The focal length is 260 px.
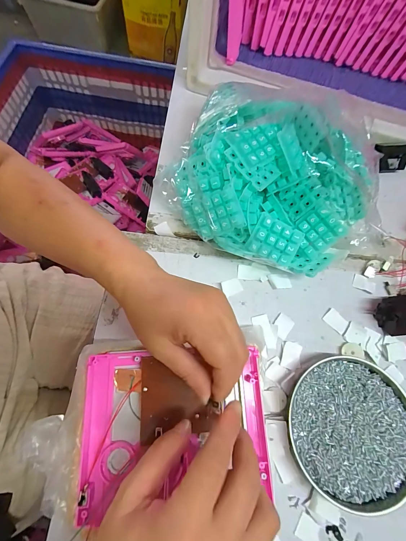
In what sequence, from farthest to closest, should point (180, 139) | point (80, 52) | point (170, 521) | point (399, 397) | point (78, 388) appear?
point (80, 52)
point (180, 139)
point (399, 397)
point (78, 388)
point (170, 521)

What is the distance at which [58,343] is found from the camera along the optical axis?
358 mm

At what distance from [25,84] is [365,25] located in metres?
1.056

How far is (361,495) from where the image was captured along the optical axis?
0.826 ft

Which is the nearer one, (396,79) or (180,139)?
(180,139)

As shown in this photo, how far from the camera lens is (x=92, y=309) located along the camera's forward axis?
0.372 m

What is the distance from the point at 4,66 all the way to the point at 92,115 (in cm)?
28.9

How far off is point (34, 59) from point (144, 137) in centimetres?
42.0

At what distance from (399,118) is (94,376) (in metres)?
0.584

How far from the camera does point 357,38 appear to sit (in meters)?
0.455

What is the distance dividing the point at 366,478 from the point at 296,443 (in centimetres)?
7.1

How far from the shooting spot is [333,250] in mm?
329

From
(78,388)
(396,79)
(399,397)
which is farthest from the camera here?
(396,79)

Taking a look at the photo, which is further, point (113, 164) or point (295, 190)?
point (113, 164)

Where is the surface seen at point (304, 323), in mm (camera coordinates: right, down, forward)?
(126, 66, 326)

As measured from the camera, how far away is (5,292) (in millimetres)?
370

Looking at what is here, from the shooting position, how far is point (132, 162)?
41.68 inches

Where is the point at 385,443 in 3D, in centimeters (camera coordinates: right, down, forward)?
(18.6, 17.6, 26.5)

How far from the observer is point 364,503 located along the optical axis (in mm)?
253

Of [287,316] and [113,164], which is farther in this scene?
[113,164]

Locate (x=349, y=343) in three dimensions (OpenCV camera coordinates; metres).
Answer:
(0.178, 0.088, 0.317)

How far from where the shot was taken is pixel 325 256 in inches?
12.71

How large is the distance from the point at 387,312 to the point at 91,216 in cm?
35.7
